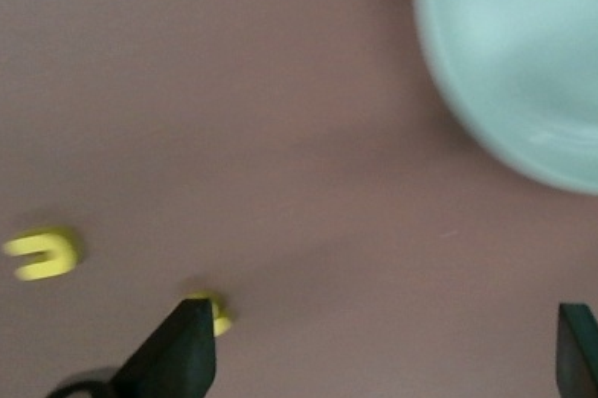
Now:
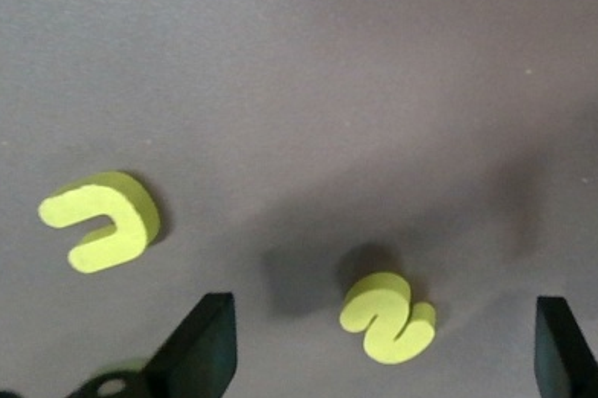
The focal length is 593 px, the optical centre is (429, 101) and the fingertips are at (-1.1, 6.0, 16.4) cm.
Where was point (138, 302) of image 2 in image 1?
[55, 298]
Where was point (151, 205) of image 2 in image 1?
[77, 245]
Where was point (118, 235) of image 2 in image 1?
[51, 261]
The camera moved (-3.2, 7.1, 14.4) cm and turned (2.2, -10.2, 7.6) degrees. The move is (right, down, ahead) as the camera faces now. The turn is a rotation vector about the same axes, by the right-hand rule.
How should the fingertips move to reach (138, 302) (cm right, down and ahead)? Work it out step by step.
In image 1: (55, 298)
Lens distortion: small
Without the rotation = (55, 298) rotated by (-2.2, 10.2, -7.6) degrees = (212, 344)
Disparity in x = 212 - 138 = 74 px
Pixels from centre = 212 - 429 = -217 px
Depth = (focal length × move right - pixels from centre × move ahead) / disparity = (593 × (-3.2) - (-217) × 14.4) / 74 = (-1897.6 - (-3124.8)) / 74 = 1227.2 / 74 = 16.6 cm
Right of the camera = (x - centre x) × depth / focal length = (138 - 429) × 16.6 / 593 = -8.1 cm
Down from the camera = (y - centre y) × depth / focal length = (302 - 101) × 16.6 / 593 = 5.6 cm
Offset = (right, down, depth) - fingertips = (-8.1, 5.6, 16.6) - (-1.1, 6.0, 16.4) = (-7.0, -0.4, 0.2) cm
Between the fingers? no
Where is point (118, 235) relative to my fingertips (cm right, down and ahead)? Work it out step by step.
In image 1: (51, 261)
Lens distortion: small
Without the rotation = (51, 261) rotated by (-2.2, 10.2, -7.6) degrees = (205, 309)
Disparity in x = 205 - 118 = 87 px
Pixels from centre = 205 - 429 = -224 px
Depth = (focal length × move right - pixels from centre × move ahead) / disparity = (593 × (-3.2) - (-224) × 14.4) / 87 = (-1897.6 - (-3225.6)) / 87 = 1328 / 87 = 15.3 cm
Right of the camera = (x - centre x) × depth / focal length = (118 - 429) × 15.3 / 593 = -8.0 cm
Down from the camera = (y - centre y) × depth / focal length = (235 - 101) × 15.3 / 593 = 3.5 cm
Offset = (right, down, depth) - fingertips = (-8.0, 3.5, 15.3) - (-1.1, 6.0, 16.4) = (-6.9, -2.5, -1.1) cm
Between the fingers? no
